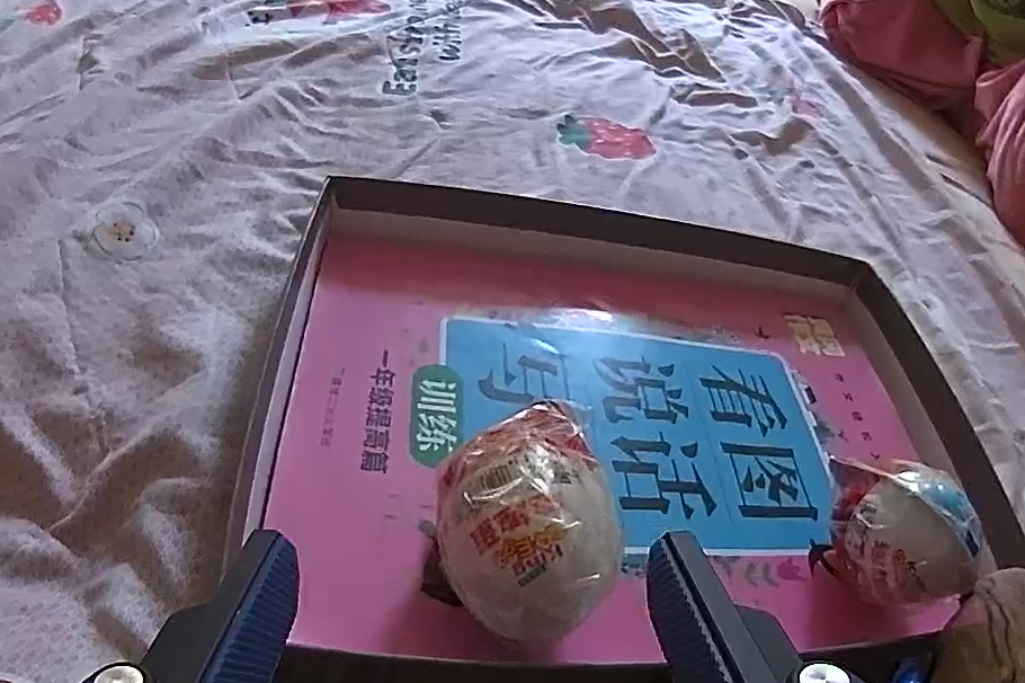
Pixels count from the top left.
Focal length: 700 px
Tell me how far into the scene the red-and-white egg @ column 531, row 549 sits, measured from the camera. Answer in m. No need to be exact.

0.17 m

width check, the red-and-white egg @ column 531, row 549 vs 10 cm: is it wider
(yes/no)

no

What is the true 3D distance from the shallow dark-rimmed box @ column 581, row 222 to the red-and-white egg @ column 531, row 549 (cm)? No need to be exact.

21 cm

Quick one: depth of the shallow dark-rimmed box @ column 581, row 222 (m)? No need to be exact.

0.34 m

